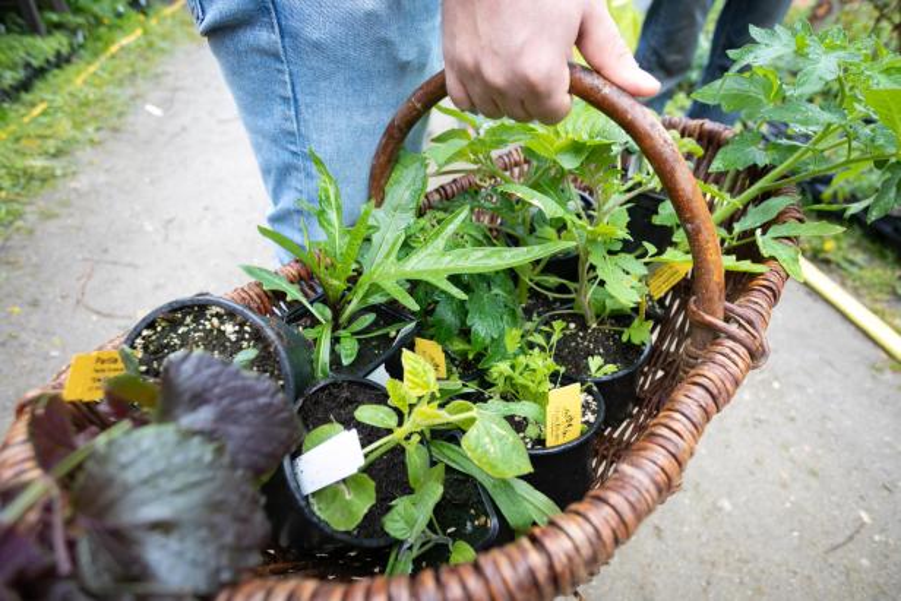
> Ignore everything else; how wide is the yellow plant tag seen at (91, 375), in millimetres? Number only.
28
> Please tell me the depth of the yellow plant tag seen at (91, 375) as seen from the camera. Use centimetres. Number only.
43.2
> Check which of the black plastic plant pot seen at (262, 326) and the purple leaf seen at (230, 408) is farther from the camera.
black plastic plant pot
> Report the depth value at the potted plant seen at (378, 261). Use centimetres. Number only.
54.1
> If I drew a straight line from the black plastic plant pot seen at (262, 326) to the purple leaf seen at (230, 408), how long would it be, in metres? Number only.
0.121
